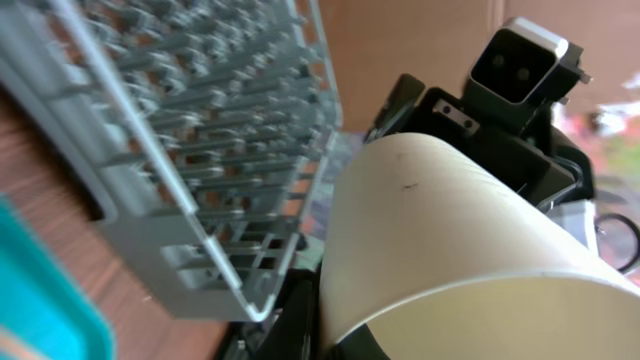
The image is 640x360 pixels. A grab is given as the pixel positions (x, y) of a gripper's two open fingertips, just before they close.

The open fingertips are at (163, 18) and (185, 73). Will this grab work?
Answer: Yes

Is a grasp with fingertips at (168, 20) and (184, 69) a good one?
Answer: Yes

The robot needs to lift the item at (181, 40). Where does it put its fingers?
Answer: [[162, 51], [197, 44]]

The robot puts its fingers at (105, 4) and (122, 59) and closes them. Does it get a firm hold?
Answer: No

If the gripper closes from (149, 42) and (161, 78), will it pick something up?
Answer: No

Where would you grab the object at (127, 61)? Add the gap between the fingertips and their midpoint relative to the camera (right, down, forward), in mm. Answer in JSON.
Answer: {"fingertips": [[133, 44], [147, 81]], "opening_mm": 35, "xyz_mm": [-176, -115, 314]}

